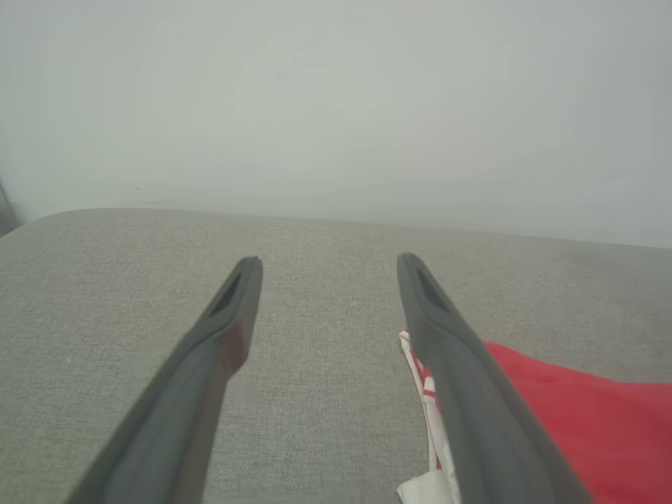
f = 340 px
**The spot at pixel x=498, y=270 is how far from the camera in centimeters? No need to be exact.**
Approximately 40 cm.

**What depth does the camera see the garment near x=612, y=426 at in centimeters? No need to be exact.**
Approximately 23 cm.

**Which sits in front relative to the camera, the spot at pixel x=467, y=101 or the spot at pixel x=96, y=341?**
The spot at pixel x=96, y=341.

